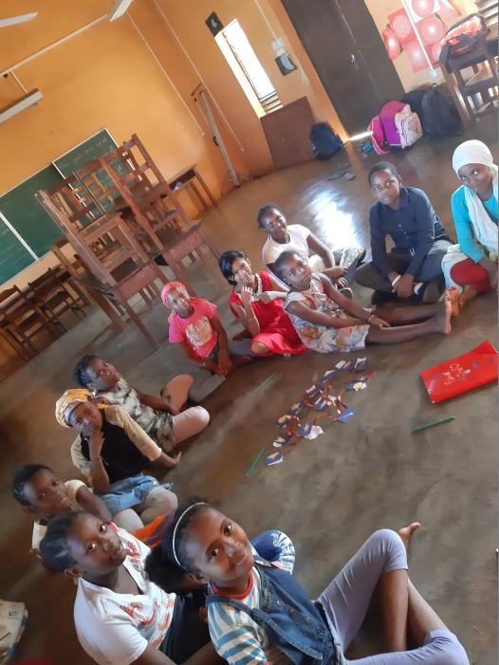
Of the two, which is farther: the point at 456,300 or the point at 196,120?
the point at 196,120

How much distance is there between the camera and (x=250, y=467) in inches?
116

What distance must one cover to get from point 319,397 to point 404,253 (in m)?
1.19

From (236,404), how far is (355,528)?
1.54 m

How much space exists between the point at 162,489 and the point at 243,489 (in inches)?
19.3

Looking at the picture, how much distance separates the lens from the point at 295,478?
8.75ft

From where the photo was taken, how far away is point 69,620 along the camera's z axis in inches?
107

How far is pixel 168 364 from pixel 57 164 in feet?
19.3

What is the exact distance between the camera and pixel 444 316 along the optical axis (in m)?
2.84

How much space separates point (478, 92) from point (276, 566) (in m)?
5.77

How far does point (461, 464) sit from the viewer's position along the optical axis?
7.02 ft

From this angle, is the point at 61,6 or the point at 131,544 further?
the point at 61,6

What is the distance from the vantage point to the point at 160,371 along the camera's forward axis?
4719mm

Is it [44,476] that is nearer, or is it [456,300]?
[44,476]

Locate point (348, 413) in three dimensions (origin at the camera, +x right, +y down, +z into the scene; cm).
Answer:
(56, 46, 282)

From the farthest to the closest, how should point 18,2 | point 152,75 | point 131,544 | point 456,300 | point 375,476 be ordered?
point 152,75, point 18,2, point 456,300, point 375,476, point 131,544

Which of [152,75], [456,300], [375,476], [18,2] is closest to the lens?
[375,476]

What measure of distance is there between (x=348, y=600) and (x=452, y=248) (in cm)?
214

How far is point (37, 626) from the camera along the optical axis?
277 centimetres

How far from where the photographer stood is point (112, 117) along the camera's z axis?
9391mm

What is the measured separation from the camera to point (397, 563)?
5.49ft

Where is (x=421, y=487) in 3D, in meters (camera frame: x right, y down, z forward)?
(0.75, 0.68, 2.16)

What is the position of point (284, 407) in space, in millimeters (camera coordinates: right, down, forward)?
(227, 491, 3242)
